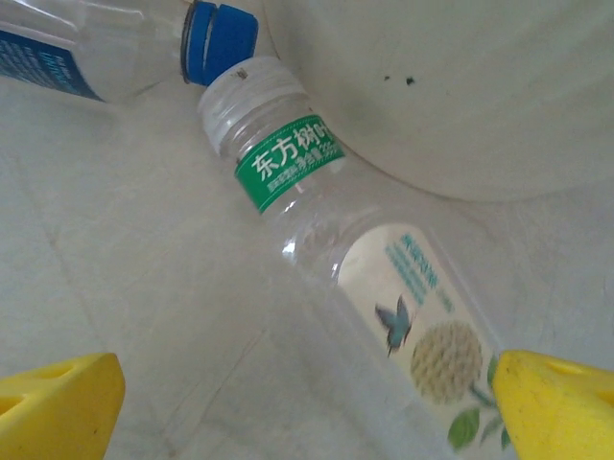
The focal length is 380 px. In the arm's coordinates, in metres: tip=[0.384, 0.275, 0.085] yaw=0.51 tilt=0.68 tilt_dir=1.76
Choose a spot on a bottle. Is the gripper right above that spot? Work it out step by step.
Bottle: at (101, 50)
Spot straight below the gripper: (267, 343)
Error right in the picture ≈ -0.064 m
Error up in the picture ≈ 0.106 m
Picture right, in the arm's axes = (cos(yaw), sin(yaw)) = (cos(0.51), sin(0.51)) = (0.873, 0.488)
Picture up, in the arm's axes = (-sin(yaw), cos(yaw)) = (-0.488, 0.873)
Move = error right * picture right + error up * picture up = -0.064 * (0.873, 0.488) + 0.106 * (-0.488, 0.873) = (-0.108, 0.061) m
Goal = tip + move = (0.384, 0.275) + (-0.108, 0.061) = (0.276, 0.336) m
Length of the move = sqrt((-0.108)^2 + 0.061^2) = 0.124 m
Lined up (within 0.02 m)? 0.124 >= 0.02, so no
